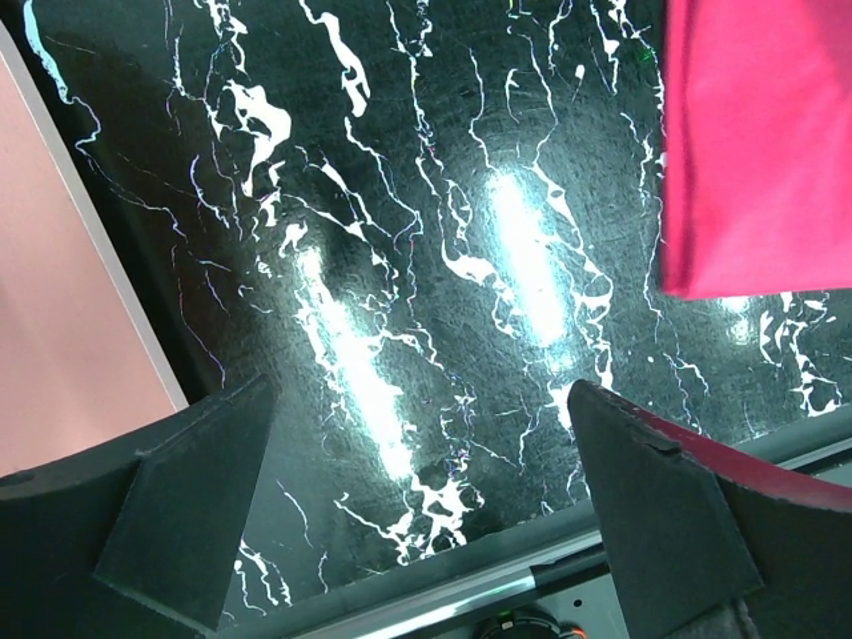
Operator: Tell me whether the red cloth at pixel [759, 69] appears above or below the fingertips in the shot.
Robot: above
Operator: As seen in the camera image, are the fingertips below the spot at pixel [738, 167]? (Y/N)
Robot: Y
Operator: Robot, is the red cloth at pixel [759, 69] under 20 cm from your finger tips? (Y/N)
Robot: N
